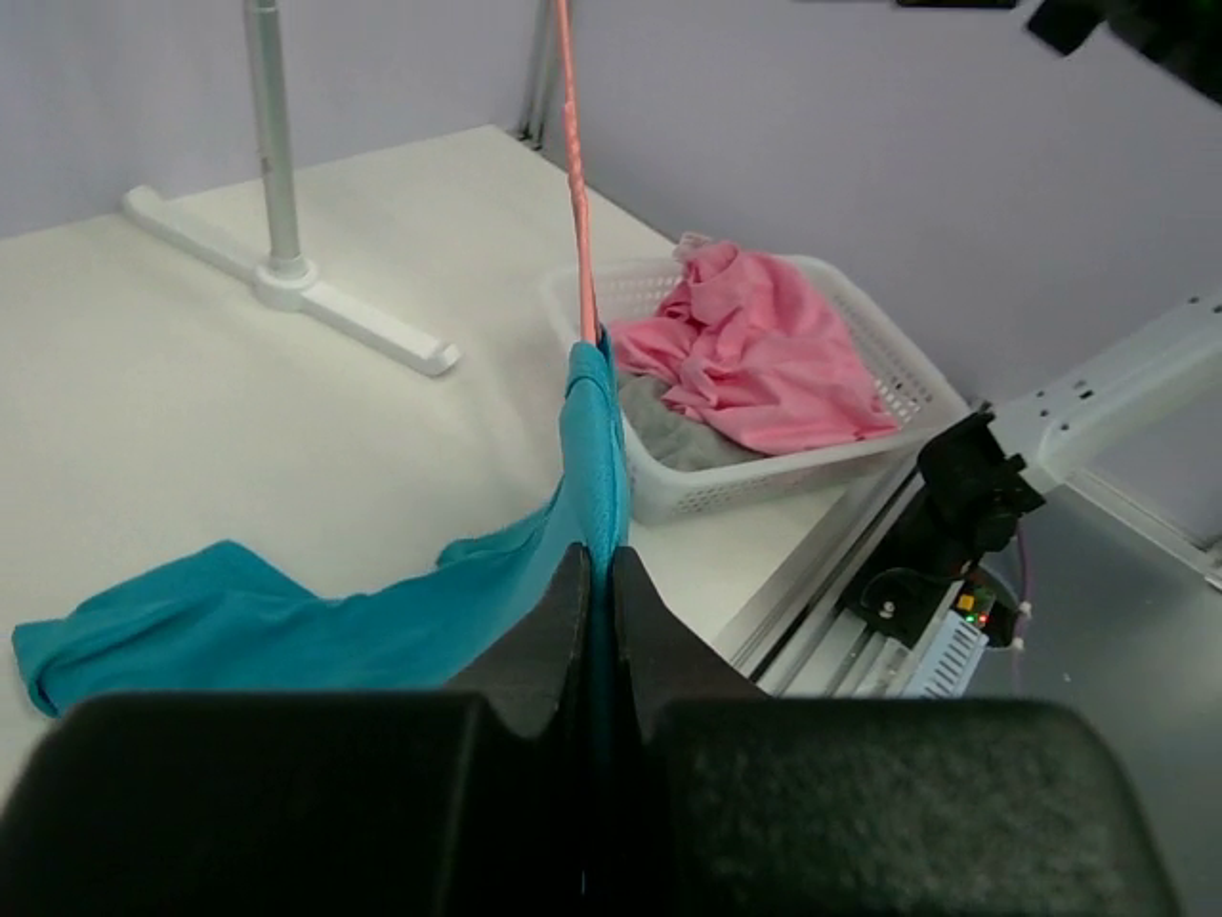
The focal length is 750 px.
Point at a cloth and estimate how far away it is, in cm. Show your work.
Location: (749, 344)
Edge pixels: (674, 290), (863, 439)
Size in the image = √((863 - 674)² + (439 - 290)²) = 241 px
Actual size ≈ 21.5 cm
Depth = focal length × actual size / size in the image = 750 × 21.5 / 241 = 66.9 cm
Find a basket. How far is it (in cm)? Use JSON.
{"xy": [913, 390], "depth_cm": 70.9}
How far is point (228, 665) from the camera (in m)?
0.450
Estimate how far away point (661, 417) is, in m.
0.603
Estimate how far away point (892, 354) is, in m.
0.732
